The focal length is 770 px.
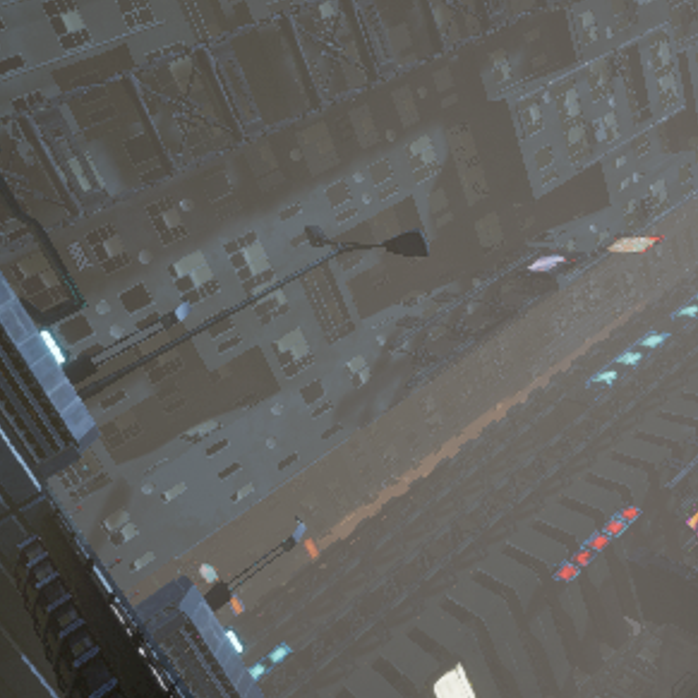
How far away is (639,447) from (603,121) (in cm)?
2512

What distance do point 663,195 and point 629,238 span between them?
4667 mm

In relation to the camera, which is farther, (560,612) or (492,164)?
(560,612)

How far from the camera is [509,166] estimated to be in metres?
45.1

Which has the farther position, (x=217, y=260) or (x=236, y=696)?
(x=217, y=260)

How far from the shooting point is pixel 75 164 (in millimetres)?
33522

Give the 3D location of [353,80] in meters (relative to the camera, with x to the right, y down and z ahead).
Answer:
(0.42, -13.55, 39.54)

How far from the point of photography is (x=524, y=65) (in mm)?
44779

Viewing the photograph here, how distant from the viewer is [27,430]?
22133 mm

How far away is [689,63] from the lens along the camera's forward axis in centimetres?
5213

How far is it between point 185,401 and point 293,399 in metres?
6.38

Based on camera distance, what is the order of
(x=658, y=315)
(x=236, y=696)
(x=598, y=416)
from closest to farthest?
1. (x=236, y=696)
2. (x=598, y=416)
3. (x=658, y=315)

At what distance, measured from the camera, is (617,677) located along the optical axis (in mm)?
67287

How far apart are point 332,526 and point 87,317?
44111mm

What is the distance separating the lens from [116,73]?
33.1 metres

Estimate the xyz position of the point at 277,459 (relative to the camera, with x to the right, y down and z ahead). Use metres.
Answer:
(-3.74, 6.07, 42.01)

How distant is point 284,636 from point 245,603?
17465mm

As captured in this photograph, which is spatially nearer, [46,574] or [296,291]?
[46,574]

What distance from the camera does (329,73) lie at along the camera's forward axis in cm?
3759

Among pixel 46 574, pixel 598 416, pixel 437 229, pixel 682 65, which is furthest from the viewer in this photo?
pixel 598 416

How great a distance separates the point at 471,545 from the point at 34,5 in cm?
4202

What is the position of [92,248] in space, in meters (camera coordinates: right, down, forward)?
(-11.36, -4.46, 35.79)

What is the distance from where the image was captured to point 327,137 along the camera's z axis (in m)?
40.8
